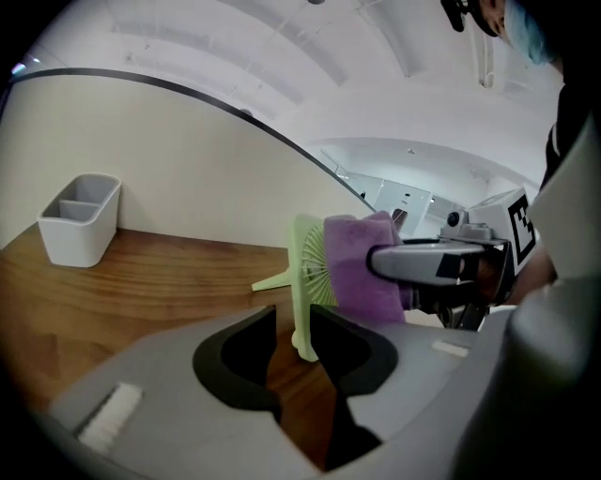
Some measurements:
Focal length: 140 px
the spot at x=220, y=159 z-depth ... 22.4 cm
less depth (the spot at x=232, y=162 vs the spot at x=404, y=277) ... The spot at x=404, y=277
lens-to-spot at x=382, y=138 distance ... 160.5 cm
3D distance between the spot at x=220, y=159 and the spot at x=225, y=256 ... 18.3 cm
